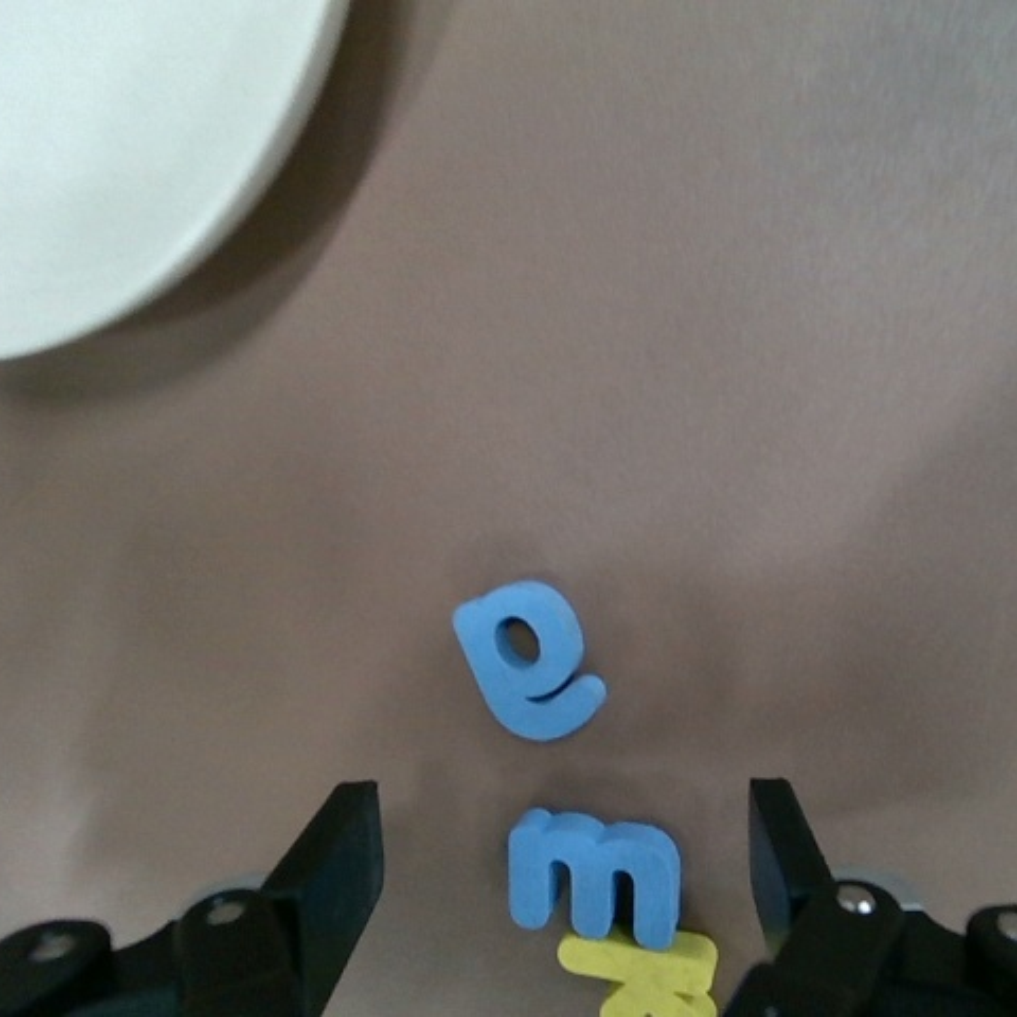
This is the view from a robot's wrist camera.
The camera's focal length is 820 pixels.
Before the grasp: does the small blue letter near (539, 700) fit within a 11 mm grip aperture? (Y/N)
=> N
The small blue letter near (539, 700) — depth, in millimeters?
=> 171 mm
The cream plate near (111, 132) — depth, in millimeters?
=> 183 mm
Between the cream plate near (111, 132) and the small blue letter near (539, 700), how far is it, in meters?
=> 0.159 m
